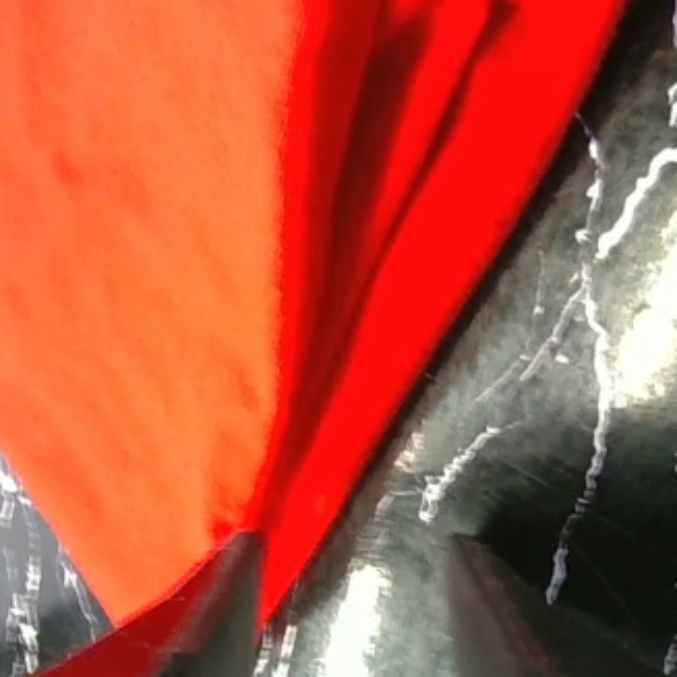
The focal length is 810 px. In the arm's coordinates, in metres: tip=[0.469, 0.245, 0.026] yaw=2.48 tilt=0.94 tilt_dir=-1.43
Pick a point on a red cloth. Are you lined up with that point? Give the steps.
Red cloth: pixel (350, 114)
Going straight down, the gripper lands at: (411, 525)
Gap right in the image ≈ 0.006 m, after correcting for the viewing angle (in raw pixels, the point is left of the landing spot)
Gap up in the image ≈ 0.074 m
Image right, in the arm's axes = (cos(yaw), sin(yaw)) = (cos(2.48), sin(2.48)) = (-0.789, 0.614)
Image up, in the arm's axes = (-sin(yaw), cos(yaw)) = (-0.614, -0.789)
Move = gap right · image right + gap up · image up = 0.006 · (-0.789, 0.614) + 0.074 · (-0.614, -0.789) = (-0.050, -0.055) m
New position = tip + move = (0.469, 0.245) + (-0.050, -0.055) = (0.419, 0.190) m
Distance to move = √((-0.050)² + (-0.055)²) = 0.074 m
Lined up (within 0.02 m)? 0.074 ≥ 0.02, so no
